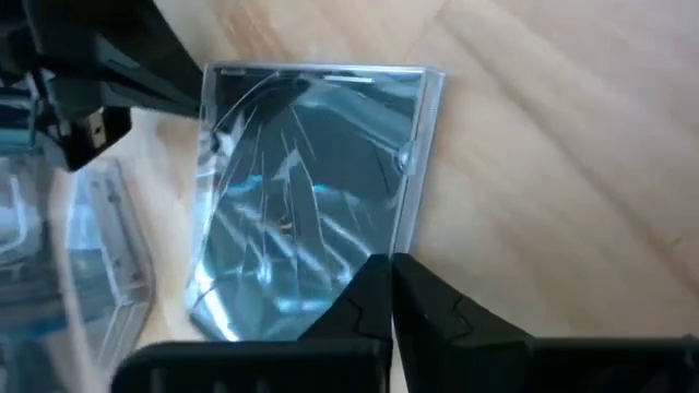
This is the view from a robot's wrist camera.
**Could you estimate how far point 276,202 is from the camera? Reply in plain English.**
The distance between the lens and point 276,202 is 14.5 cm.

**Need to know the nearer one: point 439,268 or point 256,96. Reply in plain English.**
The nearer to the camera, of point 439,268 and point 256,96, is point 439,268.

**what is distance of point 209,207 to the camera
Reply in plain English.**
From the viewpoint of this photo, point 209,207 is 17.7 cm away.

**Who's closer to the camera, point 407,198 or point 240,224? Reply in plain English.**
Of point 407,198 and point 240,224, the camera is closer to point 407,198.

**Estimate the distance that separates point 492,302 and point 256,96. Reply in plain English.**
Point 492,302 and point 256,96 sit about 12.2 cm from each other.

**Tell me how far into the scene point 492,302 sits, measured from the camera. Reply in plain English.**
The range from the camera to point 492,302 is 9.3 cm.

